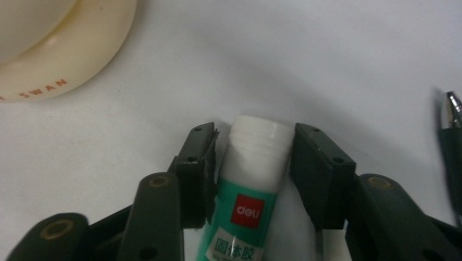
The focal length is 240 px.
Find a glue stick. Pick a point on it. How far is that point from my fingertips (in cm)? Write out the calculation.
Where the fingertips would meet: pixel (249, 144), depth ≈ 11.2 cm
Glue stick: pixel (251, 179), depth ≈ 8.9 cm
Forward = object depth - fingertip depth = 8.9 - 11.2 = -2.3 cm
Right of the fingertips ≈ -0.1 cm
Down from the fingertips ≈ 1.2 cm
Straight-line distance = √(forward² + right² + down²) = √((-2.3)² + (-0.1)² + 1.2²) = 2.6 cm
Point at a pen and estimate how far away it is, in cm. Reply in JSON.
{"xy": [450, 135], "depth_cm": 10.3}
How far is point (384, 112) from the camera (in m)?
0.111
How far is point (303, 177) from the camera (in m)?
0.083
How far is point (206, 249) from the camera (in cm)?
8.6
